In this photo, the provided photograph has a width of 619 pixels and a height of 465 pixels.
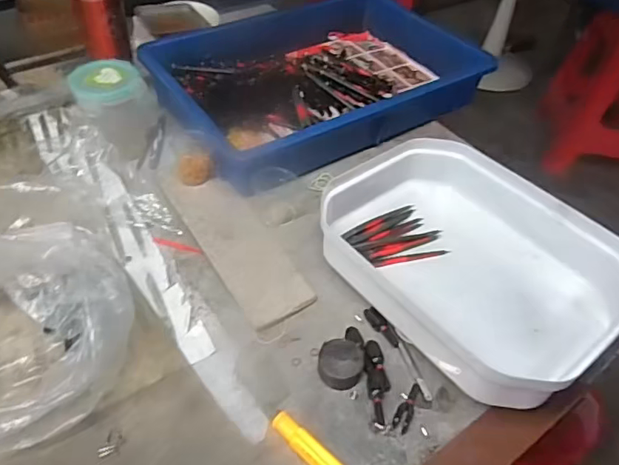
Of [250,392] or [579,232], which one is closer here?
[250,392]

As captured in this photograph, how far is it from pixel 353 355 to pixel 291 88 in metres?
0.39

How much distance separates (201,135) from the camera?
22.51 inches

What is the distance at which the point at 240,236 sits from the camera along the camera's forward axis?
542mm

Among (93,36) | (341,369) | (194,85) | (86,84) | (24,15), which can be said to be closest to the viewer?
(341,369)

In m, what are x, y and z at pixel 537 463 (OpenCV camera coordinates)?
(0.463, 0.472, 1.076)

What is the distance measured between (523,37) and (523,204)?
2.05 m

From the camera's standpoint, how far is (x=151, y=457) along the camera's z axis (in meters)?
0.39

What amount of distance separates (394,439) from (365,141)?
37.4 centimetres

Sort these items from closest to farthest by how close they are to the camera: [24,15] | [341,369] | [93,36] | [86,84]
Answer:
1. [341,369]
2. [86,84]
3. [93,36]
4. [24,15]

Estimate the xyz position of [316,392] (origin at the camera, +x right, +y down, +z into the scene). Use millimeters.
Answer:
(5, 134, 432)

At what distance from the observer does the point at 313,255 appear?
537 millimetres

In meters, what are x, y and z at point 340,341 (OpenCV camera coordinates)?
(0.026, 0.097, 0.457)

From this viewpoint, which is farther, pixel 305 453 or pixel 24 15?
pixel 24 15

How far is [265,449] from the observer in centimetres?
39.9

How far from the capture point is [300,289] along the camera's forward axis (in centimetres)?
50.1

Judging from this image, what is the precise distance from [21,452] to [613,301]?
0.53 metres

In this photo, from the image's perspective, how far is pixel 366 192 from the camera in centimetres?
57.5

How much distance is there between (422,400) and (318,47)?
61.9cm

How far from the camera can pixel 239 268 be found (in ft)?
1.66

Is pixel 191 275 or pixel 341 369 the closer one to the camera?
pixel 341 369

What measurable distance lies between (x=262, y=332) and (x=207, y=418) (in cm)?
8.8

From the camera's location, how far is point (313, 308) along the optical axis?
0.49 metres
